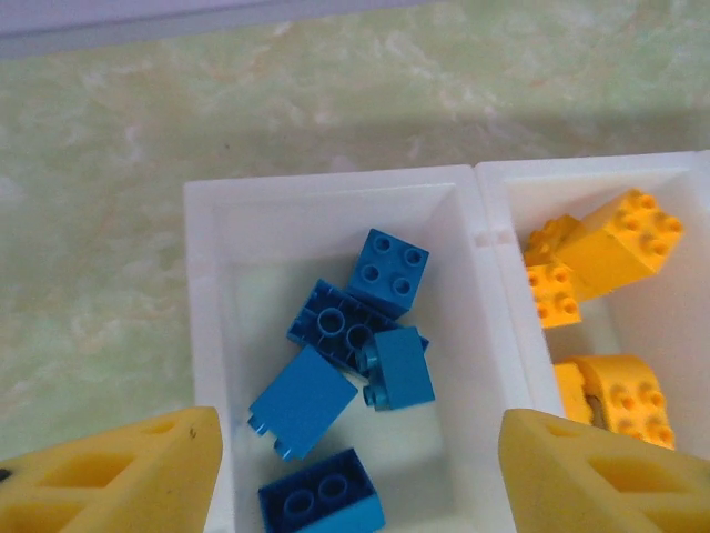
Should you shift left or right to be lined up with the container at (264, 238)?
Left
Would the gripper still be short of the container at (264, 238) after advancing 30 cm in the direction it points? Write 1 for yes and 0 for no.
0
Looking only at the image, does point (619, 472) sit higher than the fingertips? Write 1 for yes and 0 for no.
0
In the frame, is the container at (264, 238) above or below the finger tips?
Above
